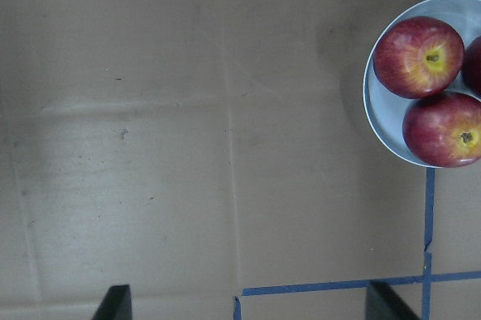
Operator: Relative move from jaws to the plate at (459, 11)?
Robot: right 24.2cm, up 18.4cm, forward 26.7cm
Operator: Which way is the apple at (419, 54) from the gripper, left or right?
Robot: right
Operator: In the direction the fingers point, how far is the apple at (419, 54) ahead of the jaws?
Robot: 21.0cm
